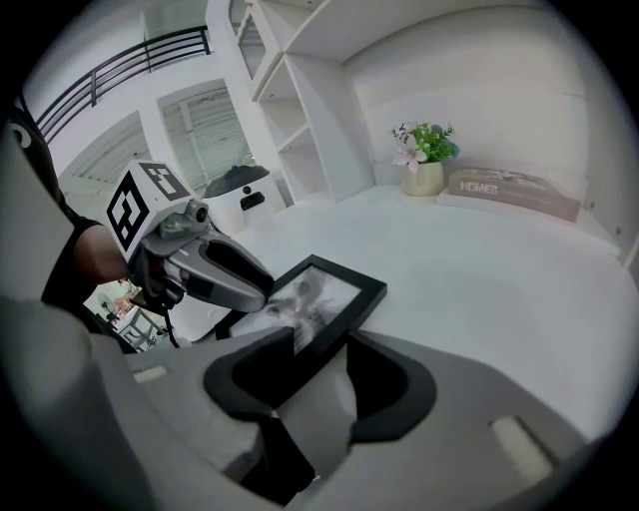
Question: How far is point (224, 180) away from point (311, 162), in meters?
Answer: Roughly 0.579 meters.

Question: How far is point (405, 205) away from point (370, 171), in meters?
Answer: Roughly 0.313 meters.

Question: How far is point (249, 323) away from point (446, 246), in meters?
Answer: Roughly 0.255 meters.

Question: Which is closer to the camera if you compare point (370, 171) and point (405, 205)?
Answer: Point (405, 205).

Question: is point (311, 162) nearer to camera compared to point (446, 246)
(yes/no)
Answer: No.

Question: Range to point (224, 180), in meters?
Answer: Roughly 0.797 meters.

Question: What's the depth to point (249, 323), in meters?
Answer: Roughly 0.145 meters.

